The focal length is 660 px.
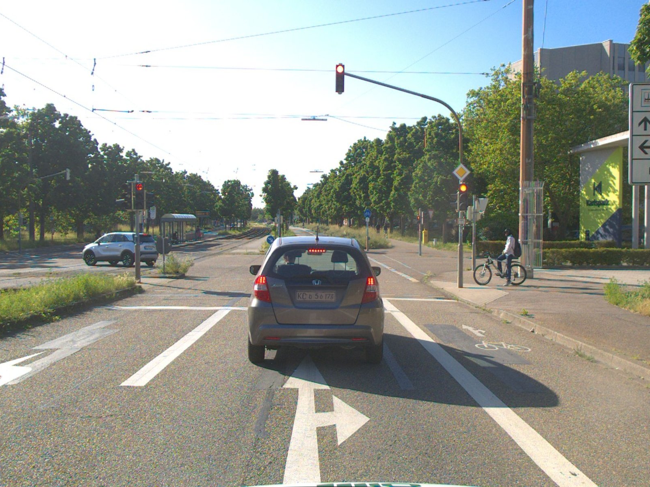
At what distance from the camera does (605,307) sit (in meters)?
14.2

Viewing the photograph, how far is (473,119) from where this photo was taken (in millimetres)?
62624

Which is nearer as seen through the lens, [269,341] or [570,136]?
[269,341]

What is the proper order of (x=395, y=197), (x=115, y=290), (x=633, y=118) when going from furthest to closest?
1. (x=395, y=197)
2. (x=115, y=290)
3. (x=633, y=118)

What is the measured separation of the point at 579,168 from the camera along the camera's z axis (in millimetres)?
56088

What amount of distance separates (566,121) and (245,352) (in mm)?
51750

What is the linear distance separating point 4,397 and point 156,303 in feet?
28.8

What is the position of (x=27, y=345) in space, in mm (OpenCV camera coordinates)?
(-4131, 1345, 9172)

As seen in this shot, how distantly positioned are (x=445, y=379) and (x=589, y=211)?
50.6 m

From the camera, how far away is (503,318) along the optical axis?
43.0ft

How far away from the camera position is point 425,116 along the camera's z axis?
69148mm

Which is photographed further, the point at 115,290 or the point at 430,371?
the point at 115,290

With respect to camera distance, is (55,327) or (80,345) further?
(55,327)

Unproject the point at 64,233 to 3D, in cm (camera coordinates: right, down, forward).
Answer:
(-3059, -109, 7758)

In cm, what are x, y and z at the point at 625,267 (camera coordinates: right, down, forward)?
(1525, 117, 3305)

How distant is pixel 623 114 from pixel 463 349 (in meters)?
5.92

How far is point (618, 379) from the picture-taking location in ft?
24.1

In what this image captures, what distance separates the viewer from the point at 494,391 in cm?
671

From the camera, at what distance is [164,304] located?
14539 mm

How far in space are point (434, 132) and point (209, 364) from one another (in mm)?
50288

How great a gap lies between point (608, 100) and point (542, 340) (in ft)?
159

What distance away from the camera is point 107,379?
697cm

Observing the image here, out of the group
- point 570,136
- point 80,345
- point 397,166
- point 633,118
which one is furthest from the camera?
point 397,166
